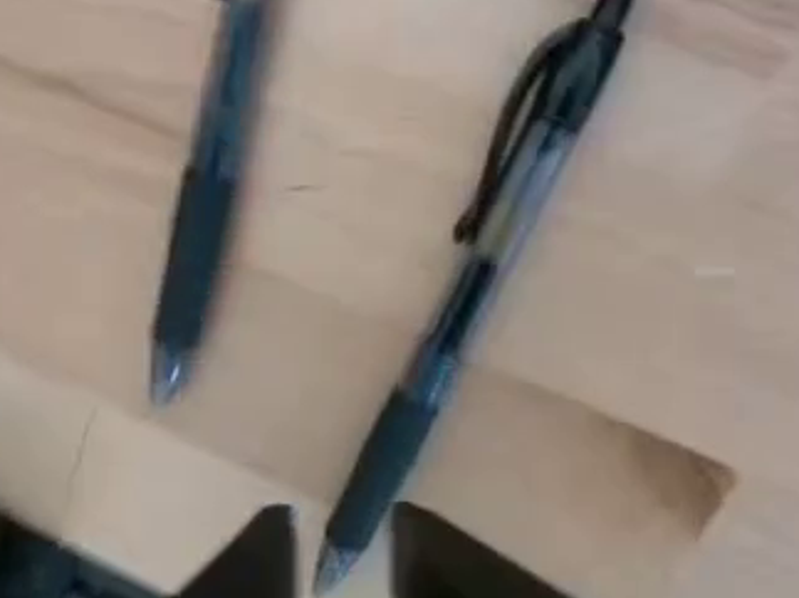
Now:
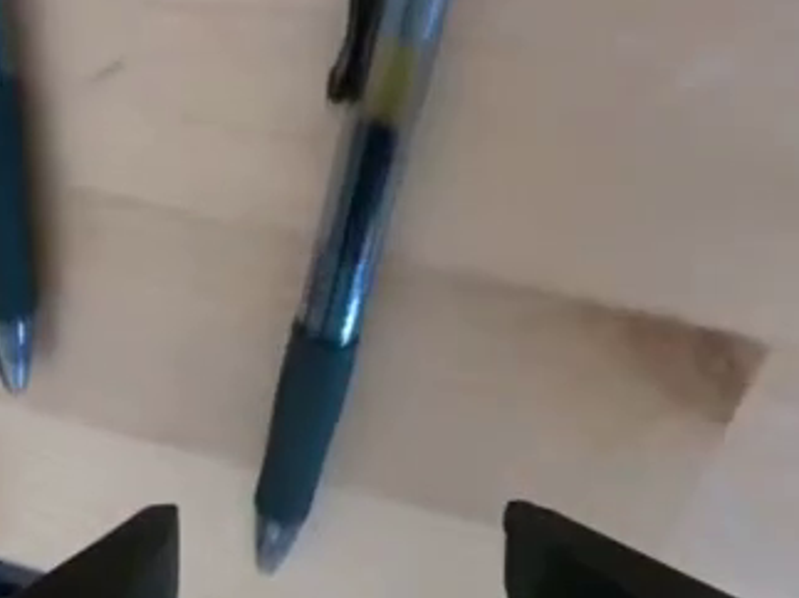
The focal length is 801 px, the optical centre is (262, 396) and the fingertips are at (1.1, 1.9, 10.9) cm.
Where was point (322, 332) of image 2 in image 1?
[414, 399]
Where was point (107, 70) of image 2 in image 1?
[296, 189]
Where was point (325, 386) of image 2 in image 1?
[405, 443]
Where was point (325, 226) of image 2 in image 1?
[431, 324]
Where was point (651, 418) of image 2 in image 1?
[644, 518]
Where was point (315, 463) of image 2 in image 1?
[382, 505]
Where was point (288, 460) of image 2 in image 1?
[362, 498]
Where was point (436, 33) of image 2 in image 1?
[538, 210]
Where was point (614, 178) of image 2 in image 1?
[642, 330]
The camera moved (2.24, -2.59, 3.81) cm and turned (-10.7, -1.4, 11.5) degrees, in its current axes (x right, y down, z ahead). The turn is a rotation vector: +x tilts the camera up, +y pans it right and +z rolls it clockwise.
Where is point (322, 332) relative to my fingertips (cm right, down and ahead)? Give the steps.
Same point in image 1: (414, 399)
Lens distortion: small
Corrected for the turn = (414, 399) rotated by (10.7, 1.4, -11.5) degrees = (420, 215)
Disparity in y = 215 - 332 = -117 px
Pixels from centre = 215 - 396 = -181 px
Depth = (focal length * move down - pixels from centre * move ahead) / disparity = (801 * (-2.59) - (-181) * 3.81) / (-117) = (-2074.59 - (-689.61)) / (-117) = -1384.98 / (-117) = 11.8 cm
Right of the camera = (x - centre x) * depth / focal length = (322 - 262) * 11.8 / 801 = 0.9 cm
Down from the camera = (y - centre y) * depth / focal length = (332 - 396) * 11.8 / 801 = -0.9 cm
From the fingertips = (right, down, depth) - fingertips = (0.9, -0.9, 11.8) - (1.1, 1.9, 10.9) = (-0.2, -2.8, 0.9) cm
Between the fingers? no
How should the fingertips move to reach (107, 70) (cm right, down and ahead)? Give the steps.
Same point in image 1: (296, 189)
Lens distortion: small
Corrected for the turn = (296, 189) rotated by (10.7, 1.4, -11.5) degrees = (258, 15)
Disparity in x = 258 - 107 = 151 px
Pixels from centre = 258 - 262 = -4 px
Depth = (focal length * move right - pixels from centre * move ahead) / disparity = (801 * 2.24 - (-4) * 3.81) / 151 = (1794.24 - (-15.24)) / 151 = 1809.48 / 151 = 12.0 cm
Right of the camera = (x - centre x) * depth / focal length = (107 - 262) * 12.0 / 801 = -2.3 cm
Down from the camera = (y - centre y) * depth / focal length = (70 - 396) * 12.0 / 801 = -4.9 cm
From the fingertips = (right, down, depth) - fingertips = (-2.3, -4.9, 12.0) - (1.1, 1.9, 10.9) = (-3.4, -6.8, 1.1) cm
Between the fingers? no
